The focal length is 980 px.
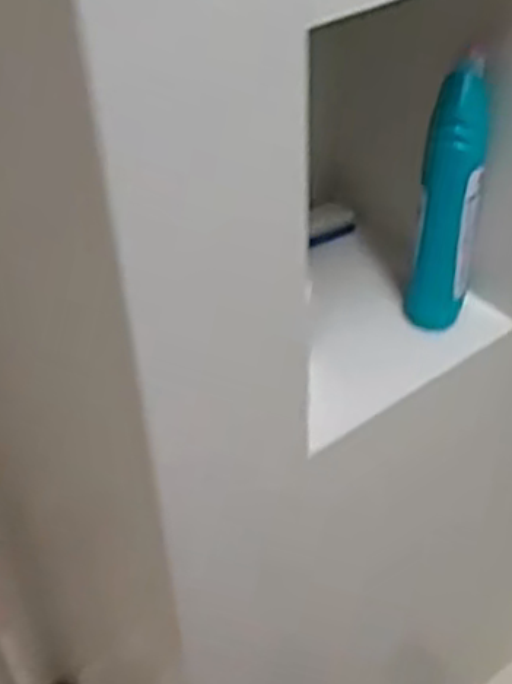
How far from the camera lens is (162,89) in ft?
1.777

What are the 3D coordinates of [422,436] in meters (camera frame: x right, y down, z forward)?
(0.203, 0.116, 1.174)

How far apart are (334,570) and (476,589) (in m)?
0.296

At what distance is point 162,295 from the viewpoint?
0.602 m

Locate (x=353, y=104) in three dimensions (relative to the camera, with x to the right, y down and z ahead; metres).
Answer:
(0.102, -0.241, 1.021)

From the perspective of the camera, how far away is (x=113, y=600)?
52.38 inches

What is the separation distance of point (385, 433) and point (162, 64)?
26.87 inches

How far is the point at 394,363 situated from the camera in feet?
3.167

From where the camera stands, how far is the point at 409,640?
134.5 cm

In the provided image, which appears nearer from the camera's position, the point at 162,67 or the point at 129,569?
the point at 162,67

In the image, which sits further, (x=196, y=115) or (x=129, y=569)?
(x=129, y=569)

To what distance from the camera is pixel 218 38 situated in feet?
1.788

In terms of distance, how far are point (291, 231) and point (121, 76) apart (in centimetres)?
15.8

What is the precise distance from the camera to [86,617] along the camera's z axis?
1.350 m

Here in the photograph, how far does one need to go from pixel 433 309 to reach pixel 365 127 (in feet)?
0.767

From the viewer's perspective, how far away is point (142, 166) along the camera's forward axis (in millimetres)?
555

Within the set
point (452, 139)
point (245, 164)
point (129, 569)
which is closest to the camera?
point (245, 164)

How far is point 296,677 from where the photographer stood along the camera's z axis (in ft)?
4.062

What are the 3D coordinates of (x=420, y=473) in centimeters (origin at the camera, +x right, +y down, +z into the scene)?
(20.9, 16.7, 122.1)

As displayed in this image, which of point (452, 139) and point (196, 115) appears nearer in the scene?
point (196, 115)

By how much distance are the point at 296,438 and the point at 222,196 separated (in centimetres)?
24.0

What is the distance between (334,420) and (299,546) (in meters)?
0.246

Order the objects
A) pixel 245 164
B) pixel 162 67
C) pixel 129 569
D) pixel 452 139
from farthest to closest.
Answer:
pixel 129 569, pixel 452 139, pixel 245 164, pixel 162 67
